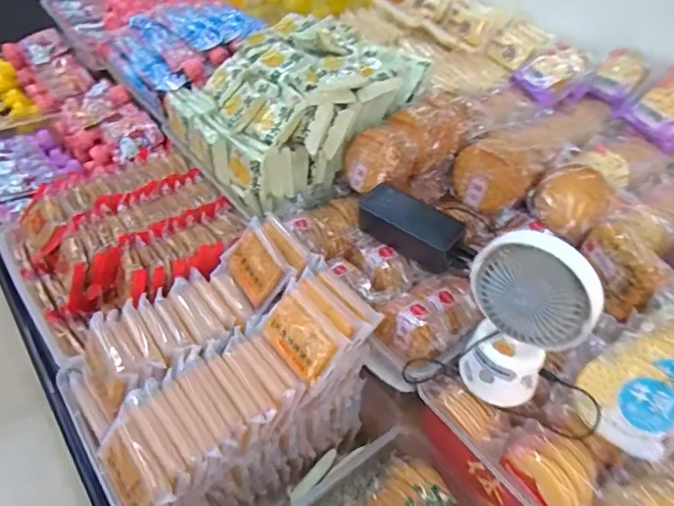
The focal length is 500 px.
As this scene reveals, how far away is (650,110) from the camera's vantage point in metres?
0.725

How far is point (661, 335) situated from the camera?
49.7cm

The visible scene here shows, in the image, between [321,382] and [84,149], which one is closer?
[321,382]

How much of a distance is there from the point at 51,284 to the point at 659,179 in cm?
84.1

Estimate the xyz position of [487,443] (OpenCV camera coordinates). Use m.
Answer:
(0.141, 0.178, 0.473)

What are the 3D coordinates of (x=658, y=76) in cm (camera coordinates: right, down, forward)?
(46.0, -25.2, 72.3)

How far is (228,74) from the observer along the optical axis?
30.30 inches

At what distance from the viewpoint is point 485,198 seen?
26.23 inches

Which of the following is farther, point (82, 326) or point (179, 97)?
point (179, 97)

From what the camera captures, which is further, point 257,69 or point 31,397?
point 31,397

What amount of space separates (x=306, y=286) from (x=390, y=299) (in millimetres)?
97

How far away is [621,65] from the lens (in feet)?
2.524

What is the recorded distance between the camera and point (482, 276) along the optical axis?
1.493 feet

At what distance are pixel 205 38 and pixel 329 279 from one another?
1.752 ft

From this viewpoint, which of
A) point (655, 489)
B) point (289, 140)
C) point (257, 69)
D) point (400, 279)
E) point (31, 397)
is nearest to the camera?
point (655, 489)

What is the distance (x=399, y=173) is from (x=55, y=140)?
2.245 ft

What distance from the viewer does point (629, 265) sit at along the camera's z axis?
54.4 cm

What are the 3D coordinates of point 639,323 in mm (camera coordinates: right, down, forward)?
(310, 72, 517)

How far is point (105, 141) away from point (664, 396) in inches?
33.67

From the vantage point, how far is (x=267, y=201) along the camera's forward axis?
0.687 meters

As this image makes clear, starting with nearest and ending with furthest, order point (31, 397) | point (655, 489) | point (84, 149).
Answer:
point (655, 489) → point (84, 149) → point (31, 397)

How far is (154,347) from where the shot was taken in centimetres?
56.2

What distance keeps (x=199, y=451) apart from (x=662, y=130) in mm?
724
